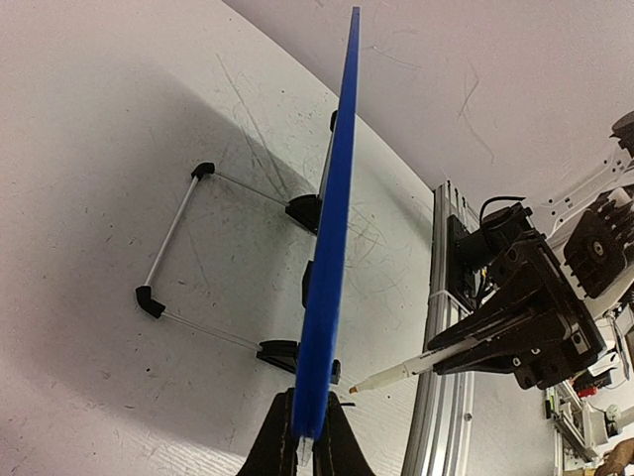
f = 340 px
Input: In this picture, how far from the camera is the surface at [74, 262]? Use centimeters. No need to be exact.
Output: 20
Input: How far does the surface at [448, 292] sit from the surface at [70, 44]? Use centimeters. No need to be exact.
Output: 59
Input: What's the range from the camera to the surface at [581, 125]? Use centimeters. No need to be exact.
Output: 51
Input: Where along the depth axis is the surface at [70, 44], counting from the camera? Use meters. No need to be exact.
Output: 0.27
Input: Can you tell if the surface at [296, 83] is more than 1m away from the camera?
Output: Nope
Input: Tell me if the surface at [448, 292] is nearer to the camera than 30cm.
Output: Nope
